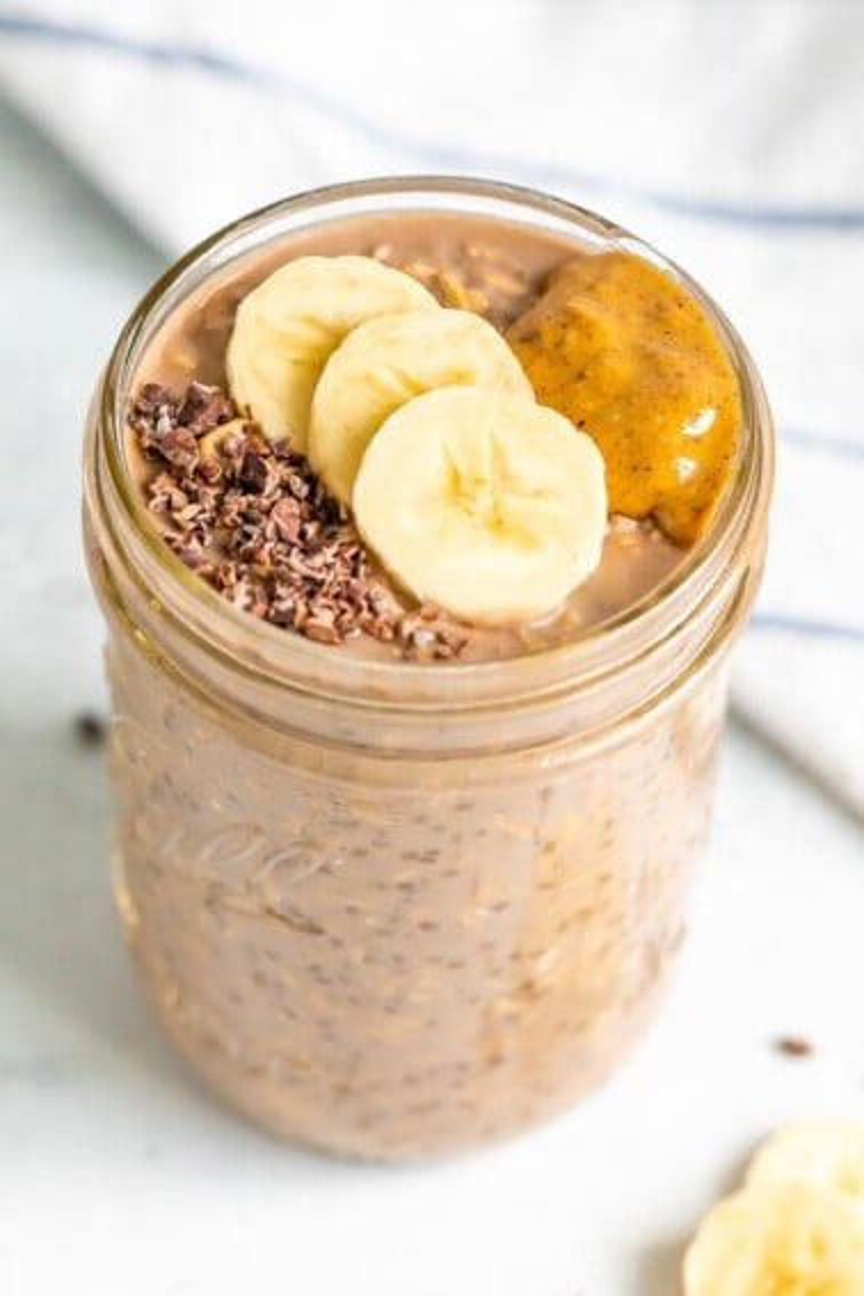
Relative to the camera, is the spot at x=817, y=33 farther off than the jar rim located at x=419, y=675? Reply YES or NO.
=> YES
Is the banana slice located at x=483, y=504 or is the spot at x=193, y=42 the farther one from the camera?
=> The spot at x=193, y=42
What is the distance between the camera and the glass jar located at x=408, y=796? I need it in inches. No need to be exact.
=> 20 in
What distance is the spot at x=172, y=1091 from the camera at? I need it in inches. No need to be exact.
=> 23 in
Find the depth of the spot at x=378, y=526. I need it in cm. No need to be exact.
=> 50 cm
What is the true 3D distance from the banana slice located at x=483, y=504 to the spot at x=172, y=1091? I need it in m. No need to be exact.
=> 0.13 m
